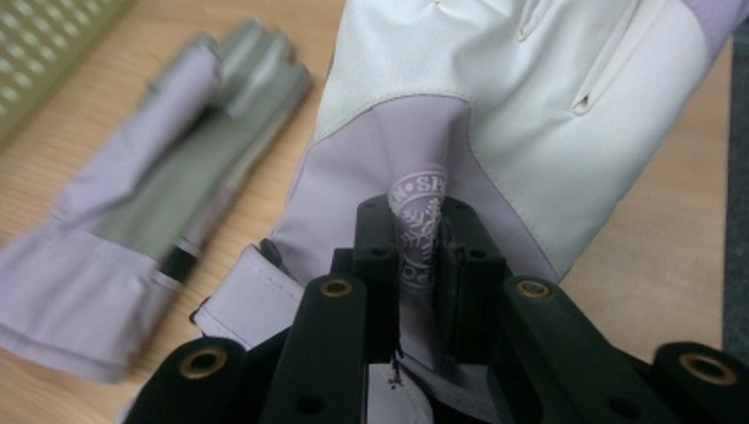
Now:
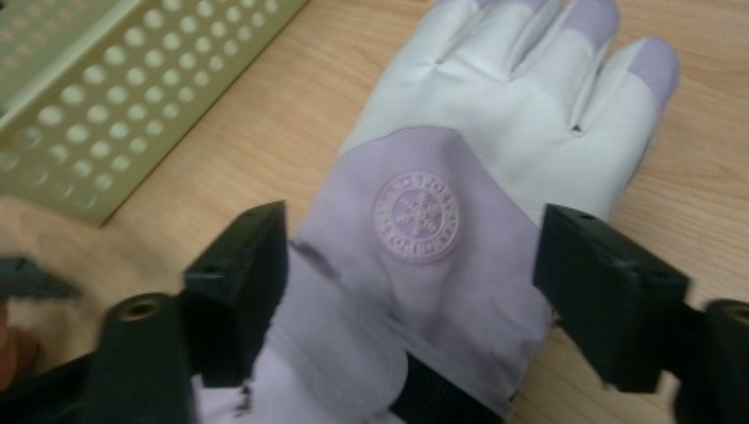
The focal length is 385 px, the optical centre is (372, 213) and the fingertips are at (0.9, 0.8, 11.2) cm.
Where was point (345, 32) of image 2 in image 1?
[141, 43]
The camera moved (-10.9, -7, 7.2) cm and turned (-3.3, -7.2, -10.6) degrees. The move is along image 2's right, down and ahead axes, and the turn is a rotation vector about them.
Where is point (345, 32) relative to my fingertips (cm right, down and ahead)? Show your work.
Same point in image 1: (141, 43)
Lens distortion: small
With the camera's turn undone = (141, 43) rotated by (3.3, 7.2, 10.6) degrees = (232, -8)
Disparity in x = 232 - 345 = -113 px
Pixels from centre = 232 - 372 = -140 px
Depth = (focal length · move right - pixels from centre · move ahead) / disparity = (385 · (-10.9) - (-140) · 7.2) / (-113) = (-4196.5 - (-1008)) / (-113) = -3188.5 / (-113) = 28.2 cm
Right of the camera = (x - centre x) · depth / focal length = (345 - 372) · 28.2 / 385 = -2.0 cm
Down from the camera = (y - centre y) · depth / focal length = (32 - 213) · 28.2 / 385 = -13.3 cm
From the fingertips = (right, down, depth) - fingertips = (-2.0, -13.3, 28.2) - (0.9, 0.8, 11.2) = (-2.9, -14.1, 17.0) cm
Would the fingertips close on that exact spot? no
